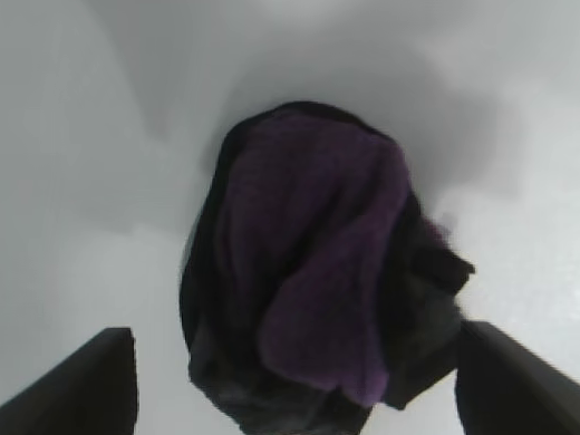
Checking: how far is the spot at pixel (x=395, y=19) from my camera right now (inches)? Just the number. 5.5
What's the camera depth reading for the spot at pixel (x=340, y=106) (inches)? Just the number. 5.8
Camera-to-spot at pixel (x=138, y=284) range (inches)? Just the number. 7.0
